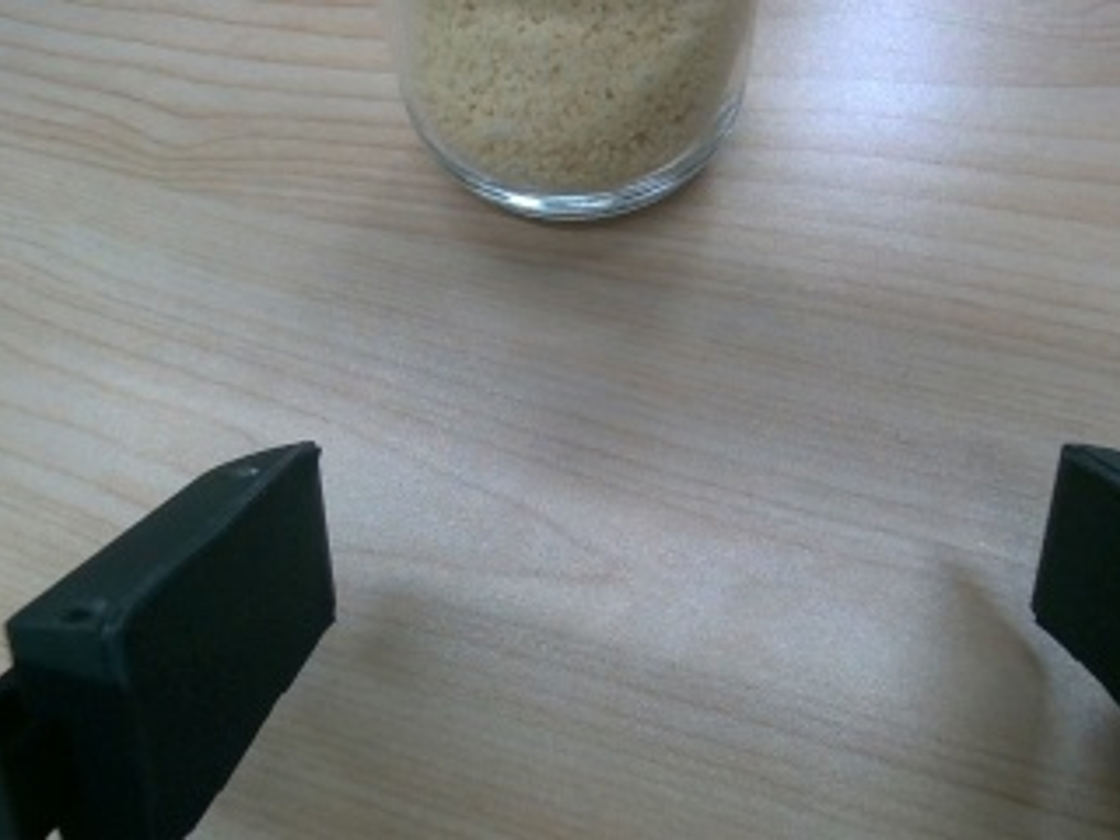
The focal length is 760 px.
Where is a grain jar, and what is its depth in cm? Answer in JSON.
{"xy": [572, 96], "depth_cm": 11.0}
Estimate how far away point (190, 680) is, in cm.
6.0
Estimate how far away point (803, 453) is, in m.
0.114
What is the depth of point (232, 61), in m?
0.160
